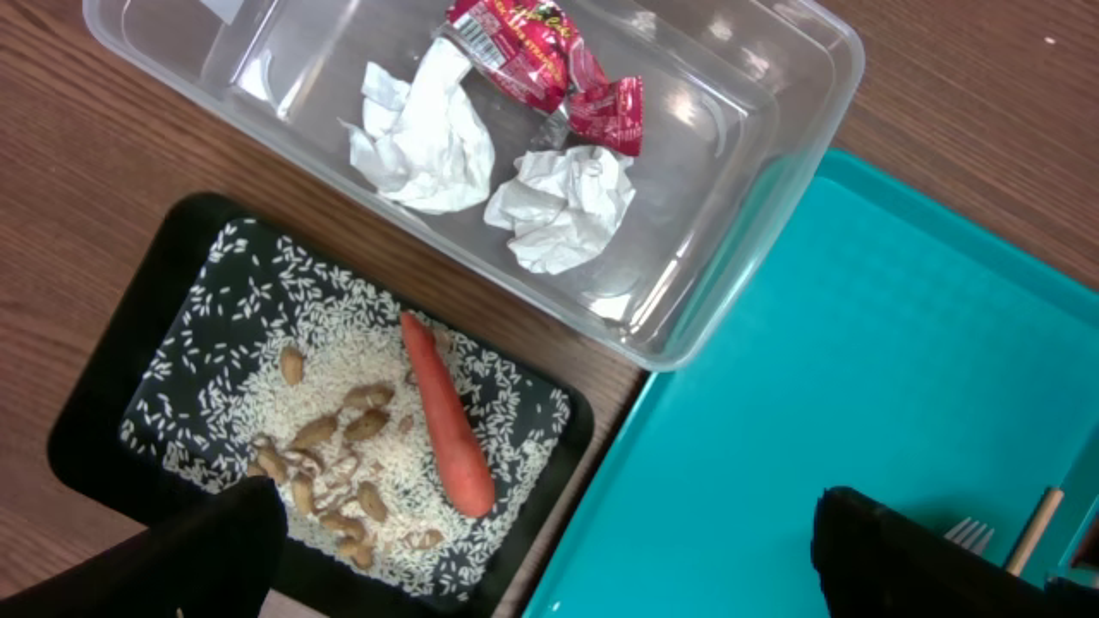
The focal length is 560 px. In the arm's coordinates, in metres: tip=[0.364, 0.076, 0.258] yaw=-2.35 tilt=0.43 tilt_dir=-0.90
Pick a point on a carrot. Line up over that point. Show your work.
Carrot: at (459, 457)
Spot straight below the gripper: (526, 351)
Offset right in the picture ≈ -0.039 m
Offset up in the picture ≈ -0.061 m
Picture right, in the arm's axes = (cos(yaw), sin(yaw)) = (cos(-2.35), sin(-2.35)) = (-0.703, -0.711)
Picture up, in the arm's axes = (-sin(yaw), cos(yaw)) = (0.711, -0.703)
Move = offset right × picture right + offset up × picture up = -0.039 × (-0.703, -0.711) + (-0.061) × (0.711, -0.703) = (-0.016, 0.071) m
Goal = tip + move = (0.364, 0.076) + (-0.016, 0.071) = (0.348, 0.147) m
Length of the move = √((-0.016)² + 0.071²) = 0.073 m
Lined up to begin with (within 0.02 m)? 0.073 ≥ 0.02, so no
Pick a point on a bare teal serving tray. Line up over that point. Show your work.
Bare teal serving tray: at (890, 375)
Spot straight below the gripper: (526, 351)
Offset right in the picture ≈ 0.242 m
Offset up in the picture ≈ -0.013 m
Picture right, in the arm's axes = (cos(yaw), sin(yaw)) = (cos(-2.35), sin(-2.35)) = (-0.703, -0.711)
Picture up, in the arm's axes = (-sin(yaw), cos(yaw)) = (0.711, -0.703)
Move = offset right × picture right + offset up × picture up = 0.242 × (-0.703, -0.711) + (-0.013) × (0.711, -0.703) = (-0.179, -0.163) m
Goal = tip + move = (0.364, 0.076) + (-0.179, -0.163) = (0.185, -0.087) m
Length of the move = √((-0.179)² + (-0.163)²) = 0.242 m
Lined up to begin with (within 0.02 m)? 0.242 ≥ 0.02, so no
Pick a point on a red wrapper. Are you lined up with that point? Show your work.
Red wrapper: at (517, 35)
Spot straight below the gripper: (526, 351)
Offset right in the picture ≈ -0.007 m
Offset up in the picture ≈ 0.184 m
Picture right, in the arm's axes = (cos(yaw), sin(yaw)) = (cos(-2.35), sin(-2.35)) = (-0.703, -0.711)
Picture up, in the arm's axes = (-sin(yaw), cos(yaw)) = (0.711, -0.703)
Move = offset right × picture right + offset up × picture up = -0.007 × (-0.703, -0.711) + 0.184 × (0.711, -0.703) = (0.136, -0.124) m
Goal = tip + move = (0.364, 0.076) + (0.136, -0.124) = (0.500, -0.048) m
Length of the move = √(0.136² + (-0.124)²) = 0.184 m
Lined up (within 0.02 m)? 0.184 ≥ 0.02, so no
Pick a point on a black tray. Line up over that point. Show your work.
Black tray: at (115, 478)
Spot straight below the gripper: (526, 351)
Offset right in the picture ≈ -0.254 m
Offset up in the picture ≈ -0.081 m
Picture right, in the arm's axes = (cos(yaw), sin(yaw)) = (cos(-2.35), sin(-2.35)) = (-0.703, -0.711)
Picture up, in the arm's axes = (-sin(yaw), cos(yaw)) = (0.711, -0.703)
Move = offset right × picture right + offset up × picture up = -0.254 × (-0.703, -0.711) + (-0.081) × (0.711, -0.703) = (0.121, 0.238) m
Goal = tip + move = (0.364, 0.076) + (0.121, 0.238) = (0.485, 0.314) m
Length of the move = √(0.121² + 0.238²) = 0.267 m
Lined up to begin with (within 0.02 m)? 0.267 ≥ 0.02, so no
